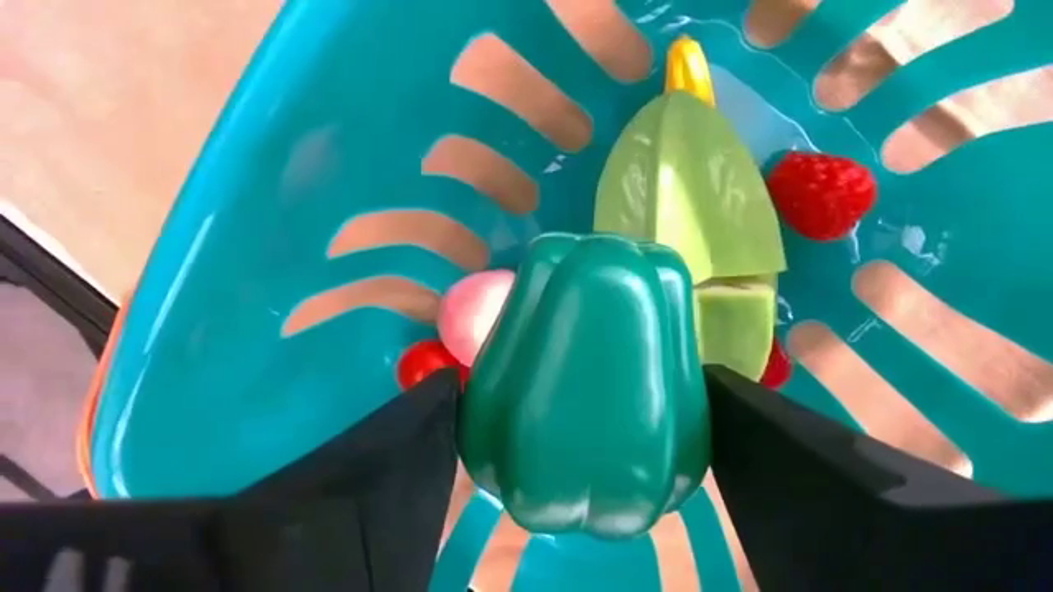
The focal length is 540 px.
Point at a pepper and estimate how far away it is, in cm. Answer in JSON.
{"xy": [583, 426], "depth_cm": 8.6}
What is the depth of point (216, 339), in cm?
11.1
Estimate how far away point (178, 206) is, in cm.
8.2
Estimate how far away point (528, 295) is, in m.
0.09
